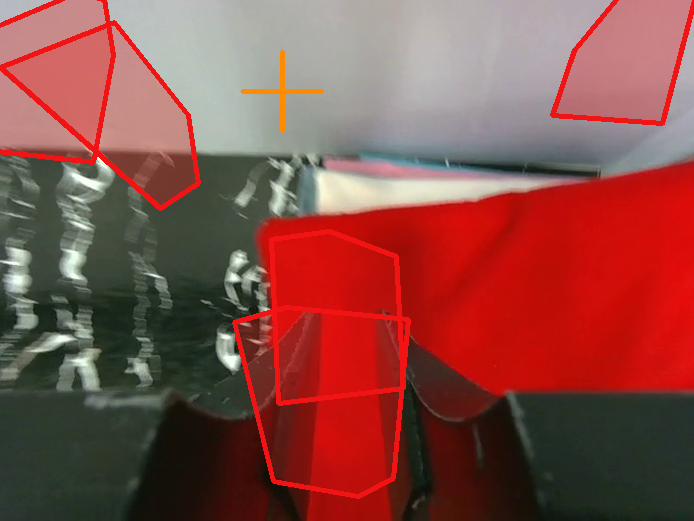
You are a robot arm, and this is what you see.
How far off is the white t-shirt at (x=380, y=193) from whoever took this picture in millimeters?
~206 millimeters
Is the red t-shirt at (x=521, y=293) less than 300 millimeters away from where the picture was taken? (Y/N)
Y
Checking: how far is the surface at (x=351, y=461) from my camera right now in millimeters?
~179 millimeters
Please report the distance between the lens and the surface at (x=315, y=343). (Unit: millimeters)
~128 millimeters
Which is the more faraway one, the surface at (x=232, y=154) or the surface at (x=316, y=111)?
The surface at (x=232, y=154)
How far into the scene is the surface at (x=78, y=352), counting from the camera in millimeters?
~264 millimeters
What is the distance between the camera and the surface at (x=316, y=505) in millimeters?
~175 millimeters
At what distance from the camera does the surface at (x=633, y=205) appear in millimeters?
~182 millimeters
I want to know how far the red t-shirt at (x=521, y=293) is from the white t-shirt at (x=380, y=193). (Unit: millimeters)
~79 millimeters
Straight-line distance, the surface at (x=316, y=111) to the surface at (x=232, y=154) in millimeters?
~84 millimeters
